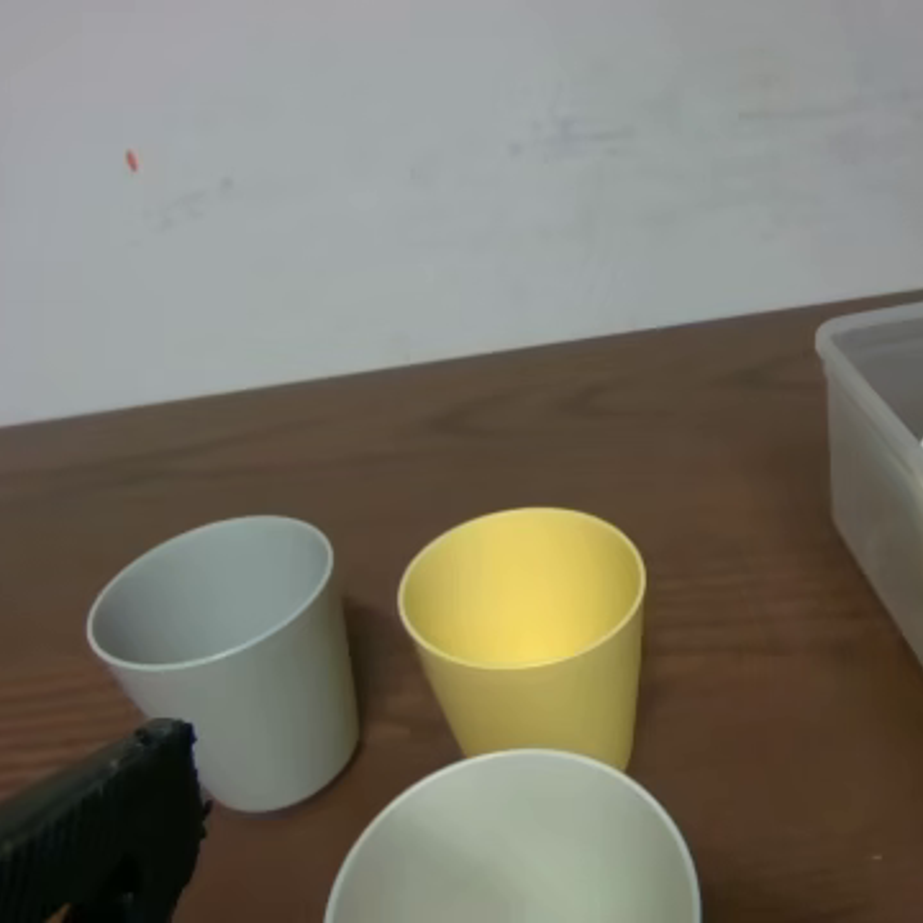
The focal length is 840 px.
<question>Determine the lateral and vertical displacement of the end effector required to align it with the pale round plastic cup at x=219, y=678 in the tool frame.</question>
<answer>10.6 centimeters left, 9.3 centimeters down.</answer>
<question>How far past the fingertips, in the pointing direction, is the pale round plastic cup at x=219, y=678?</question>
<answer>~12.1 centimeters.</answer>
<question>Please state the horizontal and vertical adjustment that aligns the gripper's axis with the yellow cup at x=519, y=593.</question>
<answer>2.2 centimeters left, 10.2 centimeters down.</answer>
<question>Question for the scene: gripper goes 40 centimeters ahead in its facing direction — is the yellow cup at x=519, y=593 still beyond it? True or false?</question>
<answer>False.</answer>
